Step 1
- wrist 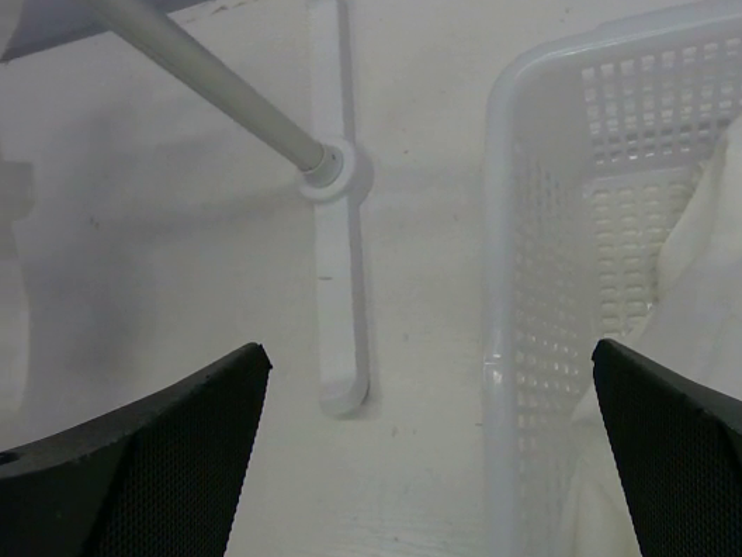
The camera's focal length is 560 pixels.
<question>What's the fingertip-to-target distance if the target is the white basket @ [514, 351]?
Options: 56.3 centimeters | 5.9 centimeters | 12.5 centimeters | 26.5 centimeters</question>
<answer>12.5 centimeters</answer>
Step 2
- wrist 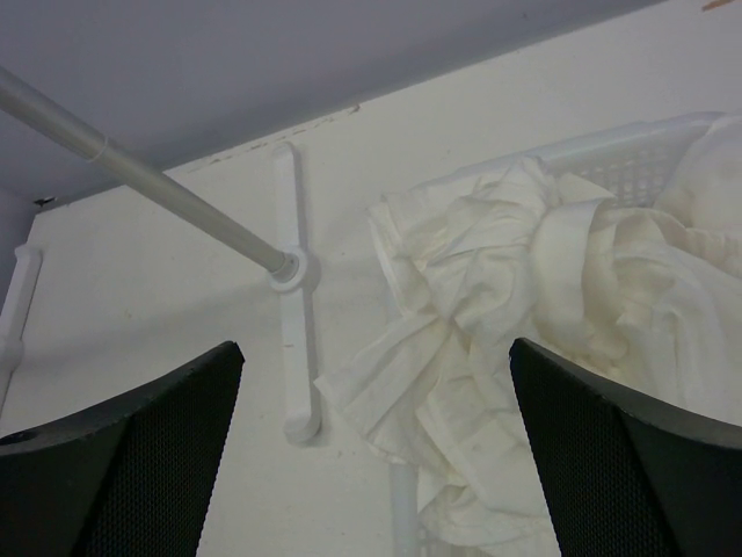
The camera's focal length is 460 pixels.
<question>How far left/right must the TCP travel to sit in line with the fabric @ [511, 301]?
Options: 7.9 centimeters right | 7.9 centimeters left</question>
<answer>7.9 centimeters right</answer>
